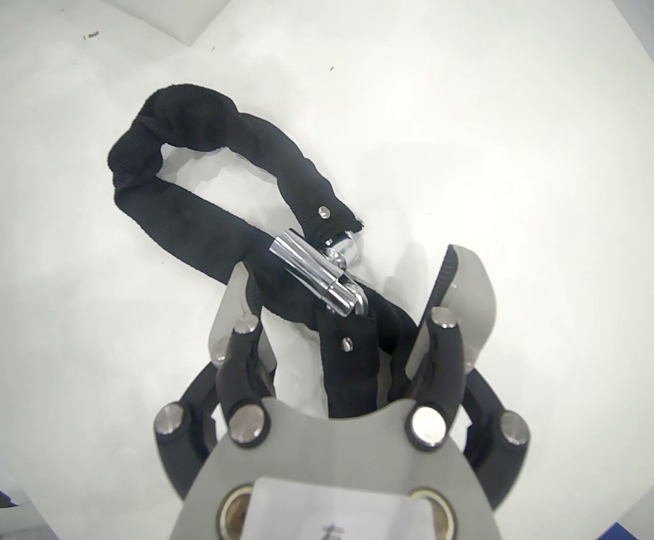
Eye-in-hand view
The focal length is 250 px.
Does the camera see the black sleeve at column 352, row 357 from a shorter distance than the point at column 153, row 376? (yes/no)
yes
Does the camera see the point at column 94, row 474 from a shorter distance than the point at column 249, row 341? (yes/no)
no
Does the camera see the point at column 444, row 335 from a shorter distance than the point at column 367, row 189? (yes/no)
yes
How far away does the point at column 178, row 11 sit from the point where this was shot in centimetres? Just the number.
13.4
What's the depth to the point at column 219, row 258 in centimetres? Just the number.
12.2
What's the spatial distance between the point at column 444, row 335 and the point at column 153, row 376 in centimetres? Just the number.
15.8
